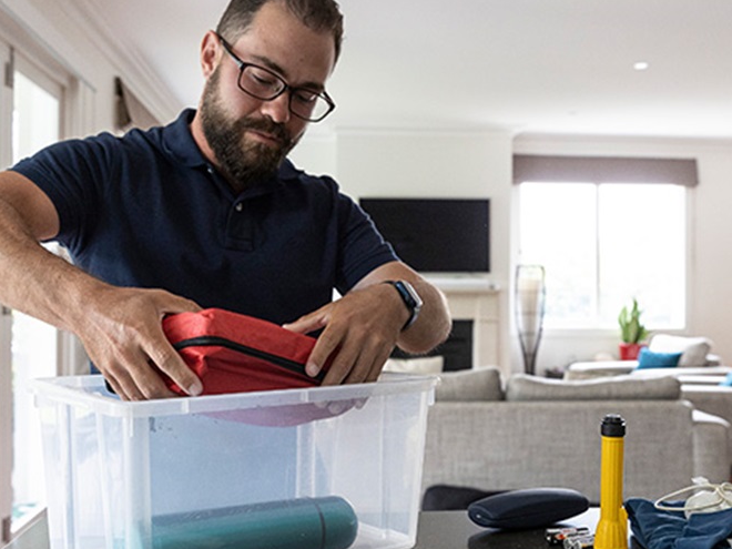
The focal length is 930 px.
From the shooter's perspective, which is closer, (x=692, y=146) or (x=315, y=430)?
(x=315, y=430)

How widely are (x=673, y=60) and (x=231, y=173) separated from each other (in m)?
4.62

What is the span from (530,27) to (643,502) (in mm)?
3945

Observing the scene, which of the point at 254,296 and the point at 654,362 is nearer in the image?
the point at 254,296

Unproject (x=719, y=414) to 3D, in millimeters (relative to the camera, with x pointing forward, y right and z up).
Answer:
(5226, 2015, -798)

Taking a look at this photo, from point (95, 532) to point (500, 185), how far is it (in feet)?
23.4

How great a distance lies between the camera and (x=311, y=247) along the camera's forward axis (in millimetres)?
1392

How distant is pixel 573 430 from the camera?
12.3ft

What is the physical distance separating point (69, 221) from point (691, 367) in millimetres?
6301

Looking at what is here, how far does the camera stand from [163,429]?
83cm

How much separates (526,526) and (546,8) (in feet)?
12.0

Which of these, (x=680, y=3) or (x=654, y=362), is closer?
(x=680, y=3)

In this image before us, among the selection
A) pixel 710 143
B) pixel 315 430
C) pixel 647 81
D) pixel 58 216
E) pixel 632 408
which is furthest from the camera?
pixel 710 143

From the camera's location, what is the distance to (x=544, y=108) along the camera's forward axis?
693cm

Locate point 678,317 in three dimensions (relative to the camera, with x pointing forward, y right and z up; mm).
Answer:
(8401, 2857, -396)

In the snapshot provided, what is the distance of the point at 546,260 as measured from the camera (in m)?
8.40

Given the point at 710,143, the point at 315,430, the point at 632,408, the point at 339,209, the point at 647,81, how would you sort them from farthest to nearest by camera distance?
the point at 710,143
the point at 647,81
the point at 632,408
the point at 339,209
the point at 315,430

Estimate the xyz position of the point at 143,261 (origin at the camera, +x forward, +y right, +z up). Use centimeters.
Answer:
(129, -30, 2)

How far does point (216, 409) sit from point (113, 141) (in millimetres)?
613

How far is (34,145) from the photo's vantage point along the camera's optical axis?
4.34 m

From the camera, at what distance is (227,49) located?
4.10 feet

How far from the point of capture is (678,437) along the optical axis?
387 cm

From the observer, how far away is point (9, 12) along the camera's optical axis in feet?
11.2
